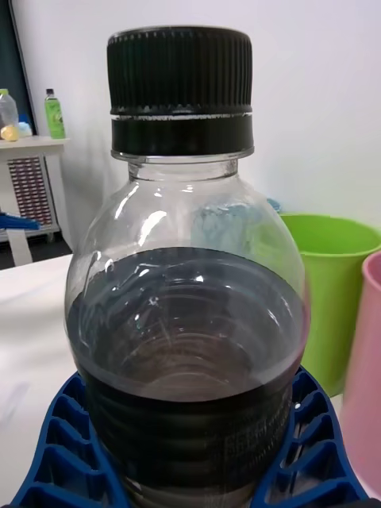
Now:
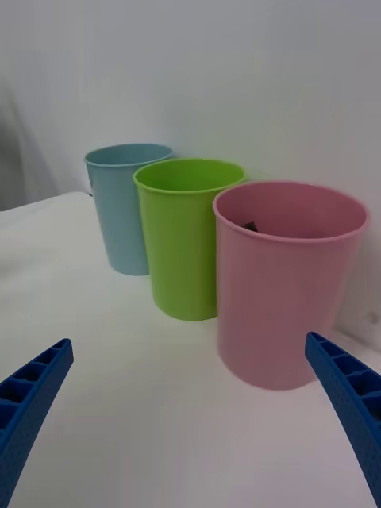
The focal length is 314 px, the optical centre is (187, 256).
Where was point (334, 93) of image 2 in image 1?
out of view
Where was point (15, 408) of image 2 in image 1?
on the gripper
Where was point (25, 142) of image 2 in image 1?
[109, 186]
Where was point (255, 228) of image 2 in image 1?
out of view
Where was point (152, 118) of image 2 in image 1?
[256, 170]
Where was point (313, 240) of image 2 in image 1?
out of view
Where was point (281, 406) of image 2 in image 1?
out of view
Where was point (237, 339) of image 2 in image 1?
out of view
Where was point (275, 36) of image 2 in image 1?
out of view
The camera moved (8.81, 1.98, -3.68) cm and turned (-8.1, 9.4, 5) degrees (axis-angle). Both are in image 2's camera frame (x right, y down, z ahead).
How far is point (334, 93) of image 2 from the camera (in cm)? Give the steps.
Match in image 1: out of view, so can't triangulate
Depth by eye ~ 36.3 cm
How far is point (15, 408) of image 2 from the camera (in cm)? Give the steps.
Match in image 1: it moves with the camera, so can't triangulate
Depth by eye ~ 9.4 cm
